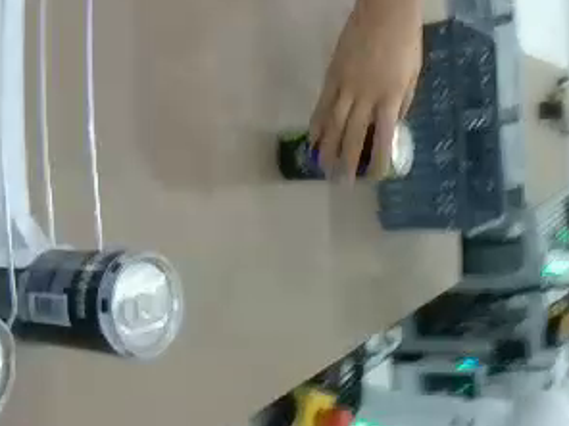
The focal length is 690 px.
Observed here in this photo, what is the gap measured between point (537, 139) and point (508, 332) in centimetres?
92.3

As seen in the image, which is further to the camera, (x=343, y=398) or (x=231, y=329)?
(x=343, y=398)

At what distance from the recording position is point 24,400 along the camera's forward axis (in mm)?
456

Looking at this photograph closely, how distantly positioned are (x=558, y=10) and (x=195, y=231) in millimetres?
3017

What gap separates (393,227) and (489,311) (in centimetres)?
239.8

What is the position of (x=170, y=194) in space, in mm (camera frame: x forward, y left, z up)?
(601, 100, 16)

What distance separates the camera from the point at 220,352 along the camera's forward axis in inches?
25.74

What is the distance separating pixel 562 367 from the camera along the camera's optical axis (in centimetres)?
268.2

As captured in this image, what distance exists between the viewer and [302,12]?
79.6cm

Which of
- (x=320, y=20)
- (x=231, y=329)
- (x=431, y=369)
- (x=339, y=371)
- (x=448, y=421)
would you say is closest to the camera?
(x=231, y=329)

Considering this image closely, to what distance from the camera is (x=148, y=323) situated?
0.369 metres

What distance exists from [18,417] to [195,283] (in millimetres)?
220

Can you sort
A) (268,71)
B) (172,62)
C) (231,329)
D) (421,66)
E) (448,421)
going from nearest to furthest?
(172,62)
(231,329)
(268,71)
(421,66)
(448,421)

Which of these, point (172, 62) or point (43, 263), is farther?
point (172, 62)

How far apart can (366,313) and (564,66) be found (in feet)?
8.987

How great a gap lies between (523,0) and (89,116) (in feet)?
7.921

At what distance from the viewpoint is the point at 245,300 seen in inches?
27.19

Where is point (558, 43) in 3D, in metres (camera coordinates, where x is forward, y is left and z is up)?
(3.093, -1.292, 0.839)

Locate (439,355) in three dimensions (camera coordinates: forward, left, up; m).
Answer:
(3.188, -0.725, -0.683)

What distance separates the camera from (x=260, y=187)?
0.723 metres

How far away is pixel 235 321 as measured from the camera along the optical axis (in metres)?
0.678

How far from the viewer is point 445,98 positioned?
912 millimetres
